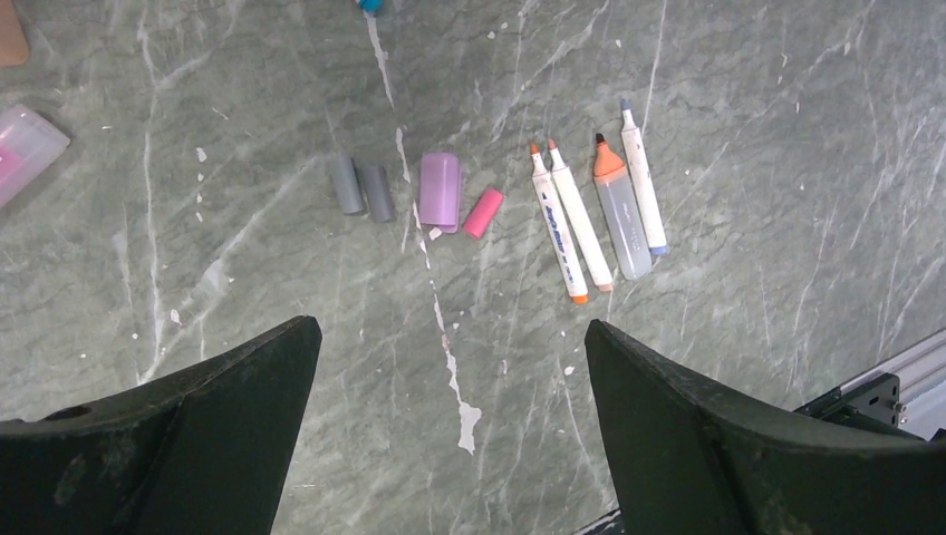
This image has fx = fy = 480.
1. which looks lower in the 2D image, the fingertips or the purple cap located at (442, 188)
The fingertips
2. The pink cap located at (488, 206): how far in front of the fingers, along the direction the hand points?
5.2 in
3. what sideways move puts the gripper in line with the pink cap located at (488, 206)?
0.6 in to the right
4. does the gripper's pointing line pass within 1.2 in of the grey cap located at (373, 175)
No
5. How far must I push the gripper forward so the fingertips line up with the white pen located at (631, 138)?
7.7 in
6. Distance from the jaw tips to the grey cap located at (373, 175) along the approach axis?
4.9 in
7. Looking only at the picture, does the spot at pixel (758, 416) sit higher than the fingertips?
No
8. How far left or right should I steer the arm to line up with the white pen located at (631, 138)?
4.4 in to the right
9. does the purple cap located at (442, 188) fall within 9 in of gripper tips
Yes
